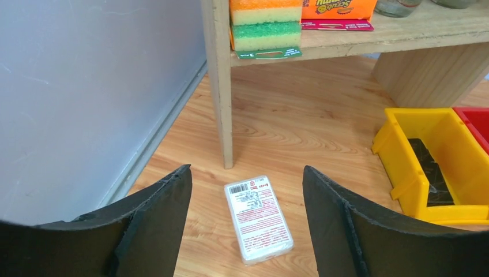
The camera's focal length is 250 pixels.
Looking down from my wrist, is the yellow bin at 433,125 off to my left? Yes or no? no
